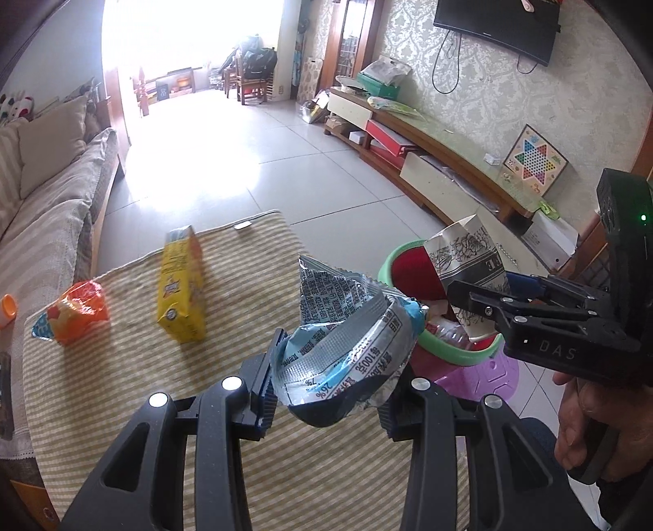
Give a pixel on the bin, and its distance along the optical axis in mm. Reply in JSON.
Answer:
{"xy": [408, 274], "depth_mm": 497}

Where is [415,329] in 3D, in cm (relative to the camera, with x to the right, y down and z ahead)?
(3.3, 2.1, 8.9)

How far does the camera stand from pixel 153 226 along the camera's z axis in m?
0.96

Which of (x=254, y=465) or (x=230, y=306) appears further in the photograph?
(x=230, y=306)

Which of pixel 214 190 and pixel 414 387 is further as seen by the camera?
pixel 214 190

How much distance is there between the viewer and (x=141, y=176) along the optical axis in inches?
47.70

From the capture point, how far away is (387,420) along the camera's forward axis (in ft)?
0.23

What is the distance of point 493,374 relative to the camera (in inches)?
19.91

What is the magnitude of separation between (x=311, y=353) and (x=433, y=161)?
1324 millimetres

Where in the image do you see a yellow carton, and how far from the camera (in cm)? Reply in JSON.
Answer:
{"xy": [182, 286], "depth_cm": 22.9}

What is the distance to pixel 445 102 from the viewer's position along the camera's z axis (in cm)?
118.5

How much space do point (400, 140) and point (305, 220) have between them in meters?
0.70

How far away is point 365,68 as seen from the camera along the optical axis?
1.41 metres

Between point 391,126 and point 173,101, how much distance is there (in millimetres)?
3421

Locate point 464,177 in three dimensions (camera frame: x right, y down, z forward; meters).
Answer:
(0.640, -0.457, 0.983)

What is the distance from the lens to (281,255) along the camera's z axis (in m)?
0.35

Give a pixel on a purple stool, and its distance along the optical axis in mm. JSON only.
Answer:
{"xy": [482, 376], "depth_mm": 502}

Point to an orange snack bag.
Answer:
(78,315)

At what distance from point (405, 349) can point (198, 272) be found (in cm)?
28.3

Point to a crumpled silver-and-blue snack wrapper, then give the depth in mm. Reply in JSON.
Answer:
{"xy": [347, 331], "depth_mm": 83}

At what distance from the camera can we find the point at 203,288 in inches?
11.49

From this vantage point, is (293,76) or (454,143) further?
(293,76)

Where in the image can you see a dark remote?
(5, 396)
